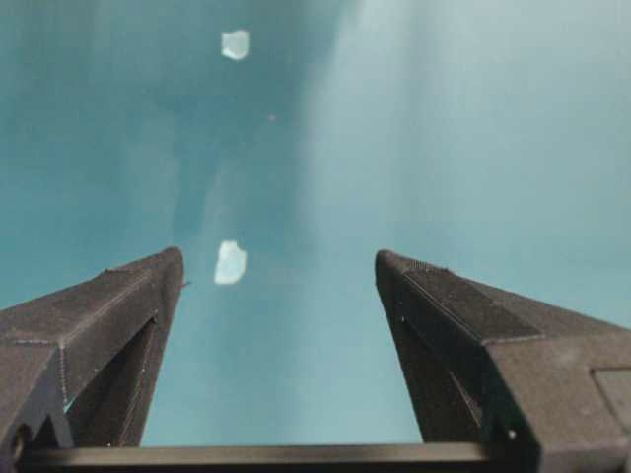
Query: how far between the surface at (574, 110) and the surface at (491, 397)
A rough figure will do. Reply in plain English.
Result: Best guess: 0.21 metres.
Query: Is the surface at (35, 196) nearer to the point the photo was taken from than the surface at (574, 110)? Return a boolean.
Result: True
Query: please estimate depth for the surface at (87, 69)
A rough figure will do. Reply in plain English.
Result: 0.24 metres, roughly.
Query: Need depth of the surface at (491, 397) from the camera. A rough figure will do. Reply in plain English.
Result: Maybe 0.08 metres.
